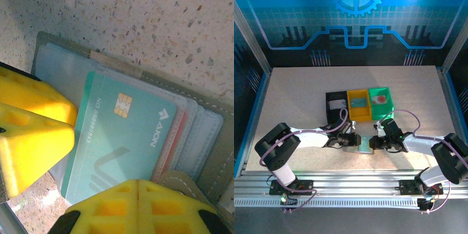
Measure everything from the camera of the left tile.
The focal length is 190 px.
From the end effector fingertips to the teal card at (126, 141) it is 24 mm.
